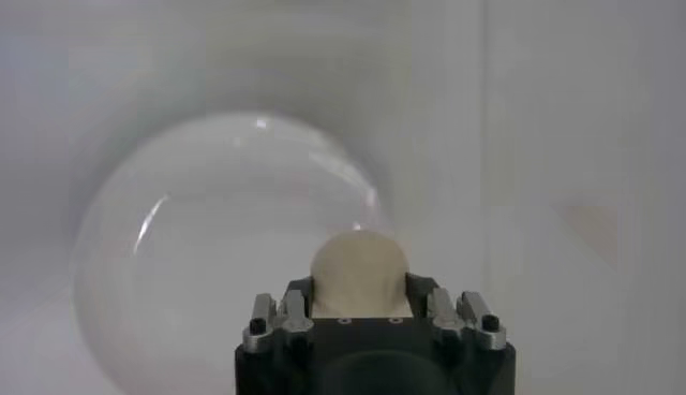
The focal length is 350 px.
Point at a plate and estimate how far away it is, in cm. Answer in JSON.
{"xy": [161, 268], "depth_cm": 34.3}
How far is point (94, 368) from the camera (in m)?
0.329
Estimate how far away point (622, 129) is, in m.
0.579
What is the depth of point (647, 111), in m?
0.598
